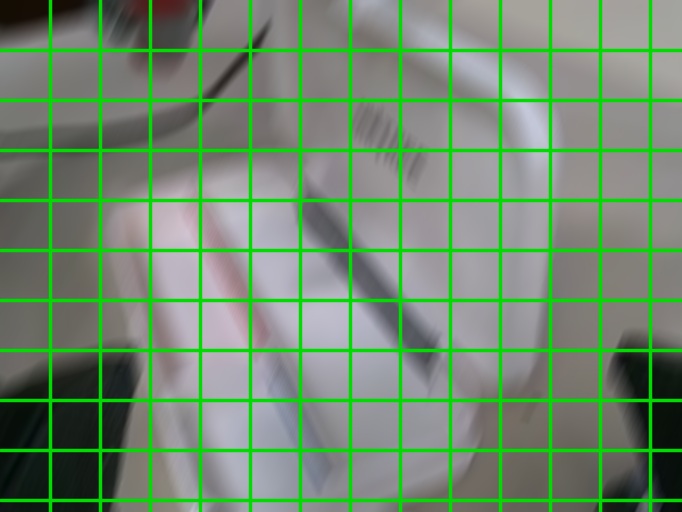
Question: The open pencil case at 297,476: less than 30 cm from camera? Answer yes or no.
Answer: Yes

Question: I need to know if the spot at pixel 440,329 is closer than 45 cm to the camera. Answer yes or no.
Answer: Yes

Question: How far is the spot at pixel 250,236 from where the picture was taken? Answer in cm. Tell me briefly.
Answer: 31.8 cm from the camera.

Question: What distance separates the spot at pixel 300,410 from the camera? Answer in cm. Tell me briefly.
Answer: It's about 21.5 cm away.

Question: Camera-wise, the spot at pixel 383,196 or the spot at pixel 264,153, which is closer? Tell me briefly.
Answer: Closer: the spot at pixel 383,196

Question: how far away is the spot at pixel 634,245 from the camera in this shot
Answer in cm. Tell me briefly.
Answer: About 27.2 cm.

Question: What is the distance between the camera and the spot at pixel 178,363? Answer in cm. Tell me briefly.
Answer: The spot at pixel 178,363 sits about 25.5 cm away.

